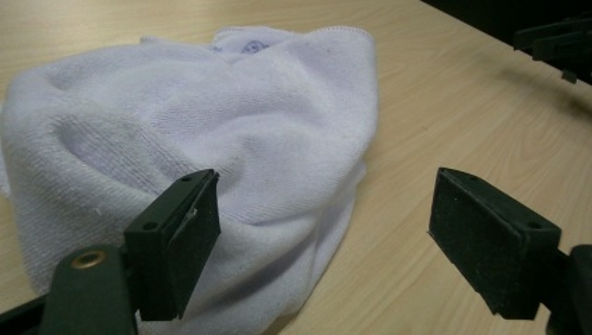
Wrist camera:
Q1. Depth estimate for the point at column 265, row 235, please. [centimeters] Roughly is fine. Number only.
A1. 12

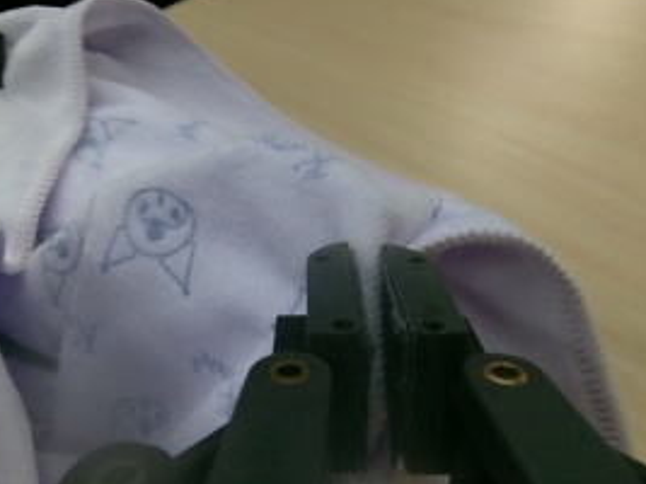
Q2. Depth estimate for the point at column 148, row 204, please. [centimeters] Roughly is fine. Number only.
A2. 14

